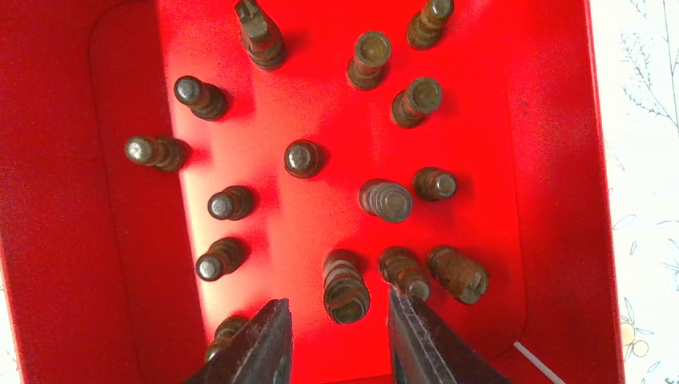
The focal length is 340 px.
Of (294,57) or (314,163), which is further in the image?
(294,57)

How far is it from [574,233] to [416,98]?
7.4cm

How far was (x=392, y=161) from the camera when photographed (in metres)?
0.159

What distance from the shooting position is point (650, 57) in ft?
0.529

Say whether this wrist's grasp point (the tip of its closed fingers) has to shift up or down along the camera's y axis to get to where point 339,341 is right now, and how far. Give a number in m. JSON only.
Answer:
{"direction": "down", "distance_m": 0.035}

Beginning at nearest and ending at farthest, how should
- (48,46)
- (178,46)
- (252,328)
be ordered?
(252,328) < (48,46) < (178,46)

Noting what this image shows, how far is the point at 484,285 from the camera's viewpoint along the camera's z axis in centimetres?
12.3

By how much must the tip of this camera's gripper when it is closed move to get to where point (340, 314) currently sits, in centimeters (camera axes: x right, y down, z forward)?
(-0.2, 0.3, 1.1)

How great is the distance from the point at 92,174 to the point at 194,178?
4.0 cm

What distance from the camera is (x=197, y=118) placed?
0.155 meters

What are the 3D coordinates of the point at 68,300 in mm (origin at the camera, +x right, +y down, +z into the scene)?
(-97, 37, 121)

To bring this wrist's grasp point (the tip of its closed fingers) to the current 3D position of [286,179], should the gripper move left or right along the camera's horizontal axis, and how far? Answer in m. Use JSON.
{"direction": "left", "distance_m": 0.027}

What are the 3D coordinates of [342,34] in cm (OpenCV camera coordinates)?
(0.1, -7.3, 15.5)

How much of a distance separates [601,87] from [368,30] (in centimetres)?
11.4

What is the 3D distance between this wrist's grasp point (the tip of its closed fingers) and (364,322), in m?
0.071

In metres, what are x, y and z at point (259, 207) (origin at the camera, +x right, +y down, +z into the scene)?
(-0.038, 0.006, 0.158)

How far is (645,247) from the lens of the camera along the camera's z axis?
165 millimetres

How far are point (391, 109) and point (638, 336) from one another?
16.5 cm

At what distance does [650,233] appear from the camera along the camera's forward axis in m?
0.165

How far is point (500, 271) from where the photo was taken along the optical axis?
0.162 meters

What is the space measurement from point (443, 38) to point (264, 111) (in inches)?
3.49

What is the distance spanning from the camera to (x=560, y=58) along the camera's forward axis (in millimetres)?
116

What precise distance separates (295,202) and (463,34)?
0.109m

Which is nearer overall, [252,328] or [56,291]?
[252,328]

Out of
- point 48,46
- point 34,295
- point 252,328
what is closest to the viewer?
point 252,328

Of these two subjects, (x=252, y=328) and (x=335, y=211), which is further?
(x=335, y=211)

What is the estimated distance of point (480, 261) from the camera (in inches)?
6.35
